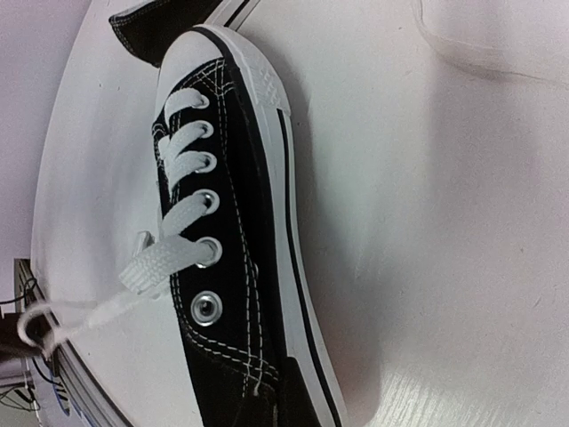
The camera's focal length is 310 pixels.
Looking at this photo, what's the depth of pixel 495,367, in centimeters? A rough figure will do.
9 centimeters.
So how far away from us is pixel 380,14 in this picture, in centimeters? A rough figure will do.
13 centimeters.
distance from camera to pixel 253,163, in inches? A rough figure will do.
4 inches.
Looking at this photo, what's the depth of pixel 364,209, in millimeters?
130 millimeters.
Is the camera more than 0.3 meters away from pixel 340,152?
No.
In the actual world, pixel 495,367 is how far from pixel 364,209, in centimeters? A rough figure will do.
9 centimeters.
